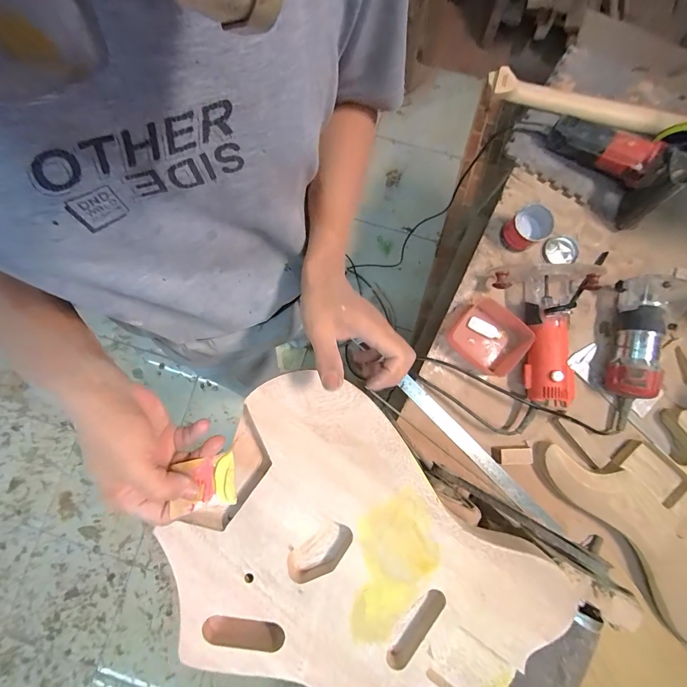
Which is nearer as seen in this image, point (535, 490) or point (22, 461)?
point (535, 490)

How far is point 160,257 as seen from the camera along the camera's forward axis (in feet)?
0.851

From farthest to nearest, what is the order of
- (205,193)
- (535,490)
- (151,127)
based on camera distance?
1. (535,490)
2. (205,193)
3. (151,127)

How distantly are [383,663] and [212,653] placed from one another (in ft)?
0.533

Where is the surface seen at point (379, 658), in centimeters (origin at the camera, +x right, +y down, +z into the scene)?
(3.4, 29.9, 31.7)

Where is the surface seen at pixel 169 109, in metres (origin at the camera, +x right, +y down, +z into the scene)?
(-0.092, -0.124, 0.177)

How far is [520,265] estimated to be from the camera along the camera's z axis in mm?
659

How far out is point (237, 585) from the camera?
0.324 m

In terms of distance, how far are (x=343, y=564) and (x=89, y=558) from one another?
1.452 m

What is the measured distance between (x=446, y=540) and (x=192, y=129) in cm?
39.3

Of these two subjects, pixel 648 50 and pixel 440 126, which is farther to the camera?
pixel 440 126

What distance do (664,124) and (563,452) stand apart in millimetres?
637

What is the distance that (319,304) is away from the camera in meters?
0.328

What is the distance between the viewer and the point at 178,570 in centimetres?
32.5

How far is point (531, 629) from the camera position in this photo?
321 mm

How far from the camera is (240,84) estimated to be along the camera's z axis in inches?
7.34

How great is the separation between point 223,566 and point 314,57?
42.8 cm

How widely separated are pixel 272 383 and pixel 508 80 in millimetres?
736

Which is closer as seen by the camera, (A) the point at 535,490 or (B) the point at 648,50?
(A) the point at 535,490

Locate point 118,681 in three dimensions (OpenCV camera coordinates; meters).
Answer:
(-0.802, 1.207, 1.191)

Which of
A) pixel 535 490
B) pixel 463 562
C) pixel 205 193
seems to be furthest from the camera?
pixel 535 490

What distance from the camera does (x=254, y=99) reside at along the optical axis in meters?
0.197

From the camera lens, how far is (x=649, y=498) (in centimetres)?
58.9
